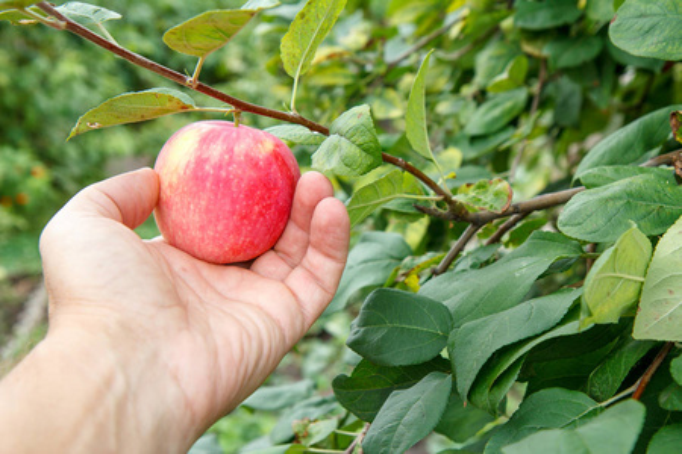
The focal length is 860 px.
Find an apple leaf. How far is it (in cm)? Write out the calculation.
Position in the image: (134, 109)
Endpoints: (71, 129), (191, 99)
Apparent size = √((191 - 71)² + (129 - 99)²) = 124 px
Actual size ≈ 5.7 cm
Distance from the camera = focal length × actual size / apparent size = 860 × 5.7 / 124 = 39.5 cm
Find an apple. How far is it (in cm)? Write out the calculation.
Position in the image: (225, 191)
Endpoints: (179, 248), (269, 133)
Apparent size = √((269 - 179)² + (248 - 133)²) = 146 px
Actual size ≈ 7.6 cm
Distance from the camera = focal length × actual size / apparent size = 860 × 7.6 / 146 = 44.8 cm
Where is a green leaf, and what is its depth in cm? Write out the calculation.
Position in the image: (499, 279)
Endpoints: (444, 303), (576, 242)
Apparent size = √((576 - 444)² + (303 - 242)²) = 145 px
Actual size ≈ 6.8 cm
Distance from the camera = focal length × actual size / apparent size = 860 × 6.8 / 145 = 40.3 cm
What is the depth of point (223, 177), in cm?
43.9
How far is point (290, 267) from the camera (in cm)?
48.1
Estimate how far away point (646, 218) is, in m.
0.36
